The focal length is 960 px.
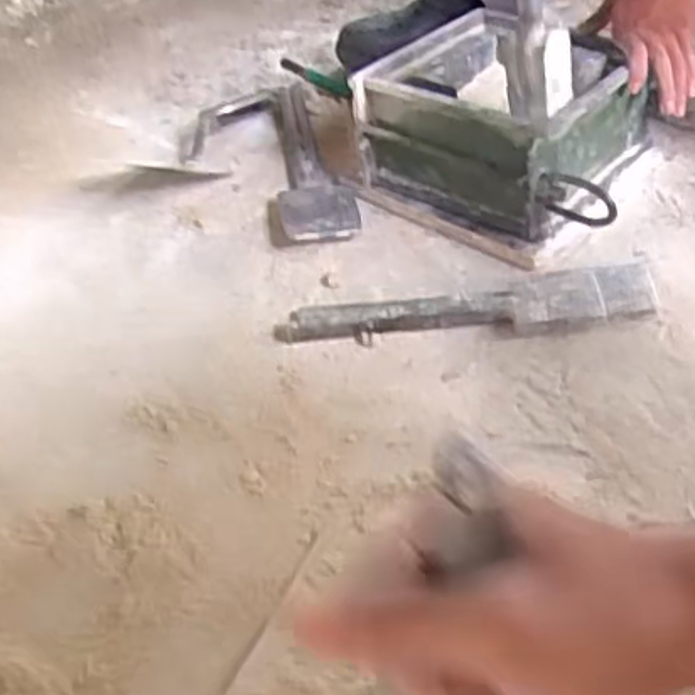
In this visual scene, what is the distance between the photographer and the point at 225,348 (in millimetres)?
868

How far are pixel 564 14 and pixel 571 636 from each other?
1193 millimetres

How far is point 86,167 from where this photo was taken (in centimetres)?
106.7

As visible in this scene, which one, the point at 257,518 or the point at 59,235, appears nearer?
the point at 257,518

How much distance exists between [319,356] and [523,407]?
0.188 m

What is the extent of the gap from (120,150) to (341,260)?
319 millimetres

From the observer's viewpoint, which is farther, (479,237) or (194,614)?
(479,237)

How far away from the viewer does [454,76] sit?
0.942 metres

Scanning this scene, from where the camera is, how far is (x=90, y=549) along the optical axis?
0.731 m

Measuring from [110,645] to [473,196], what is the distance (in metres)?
0.493

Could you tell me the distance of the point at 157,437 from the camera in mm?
807

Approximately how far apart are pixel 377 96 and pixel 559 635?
731 millimetres

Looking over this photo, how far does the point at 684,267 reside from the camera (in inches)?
34.00

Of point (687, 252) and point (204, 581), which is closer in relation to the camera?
point (204, 581)

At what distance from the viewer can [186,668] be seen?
65.4 cm

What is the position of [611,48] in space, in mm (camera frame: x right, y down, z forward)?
(272, -309, 948)

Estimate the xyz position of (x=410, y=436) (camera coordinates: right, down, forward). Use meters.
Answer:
(0.051, 0.068, 0.756)

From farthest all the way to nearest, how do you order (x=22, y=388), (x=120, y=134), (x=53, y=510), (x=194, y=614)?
(x=120, y=134)
(x=22, y=388)
(x=53, y=510)
(x=194, y=614)

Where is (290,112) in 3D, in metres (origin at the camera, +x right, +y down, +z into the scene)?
(-0.066, -0.278, 1.129)

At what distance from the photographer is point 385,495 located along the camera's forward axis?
72.3 cm

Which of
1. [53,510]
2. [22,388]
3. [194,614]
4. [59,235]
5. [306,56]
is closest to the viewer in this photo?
[194,614]

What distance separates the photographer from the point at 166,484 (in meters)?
0.771

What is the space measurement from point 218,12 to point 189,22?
0.059 m
